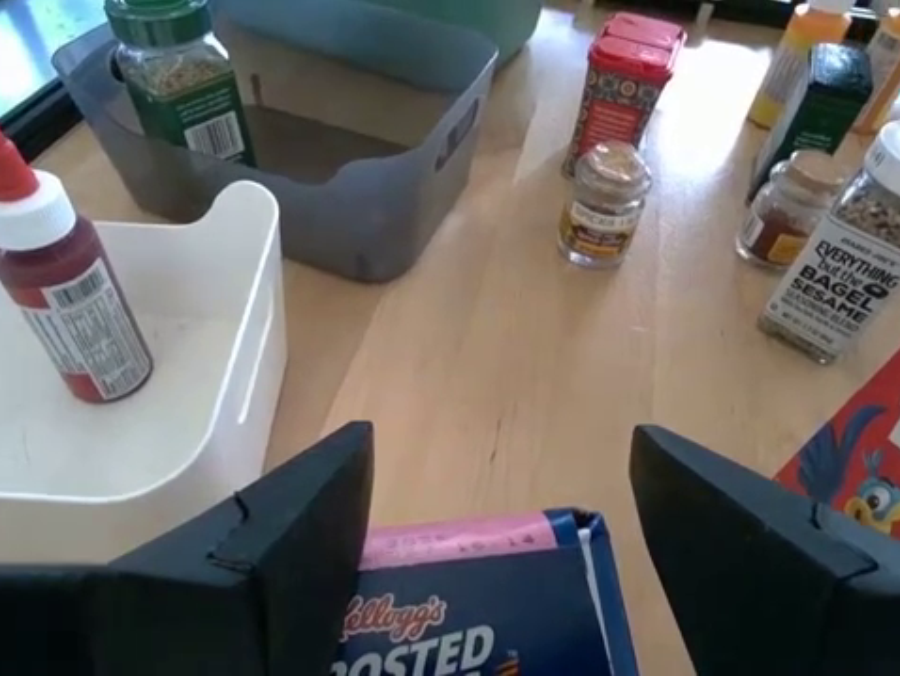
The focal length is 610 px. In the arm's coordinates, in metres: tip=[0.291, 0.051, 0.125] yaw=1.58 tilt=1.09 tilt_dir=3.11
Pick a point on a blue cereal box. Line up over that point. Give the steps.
Blue cereal box: at (477, 601)
Going straight down, the gripper lands at: (445, 661)
Gap right in the picture ≈ -0.004 m
Gap up in the picture ≈ -0.024 m, after correcting for the viewing angle (in raw pixels, the point is above the landing spot)
Picture right, in the arm's axes = (cos(yaw), sin(yaw)) = (cos(1.58), sin(1.58)) = (-0.009, 1.000)
Picture up, in the arm's axes = (-sin(yaw), cos(yaw)) = (-1.000, -0.009)
Move = gap right · picture right + gap up · picture up = -0.004 · (-0.009, 1.000) + (-0.024) · (-1.000, -0.009) = (0.024, -0.004) m
Target = tip + move = (0.291, 0.051) + (0.024, -0.004) = (0.315, 0.047) m
Length of the move = √(0.024² + (-0.004)²) = 0.024 m
Already lined up (within 0.02 m)? 0.024 ≥ 0.02, so no
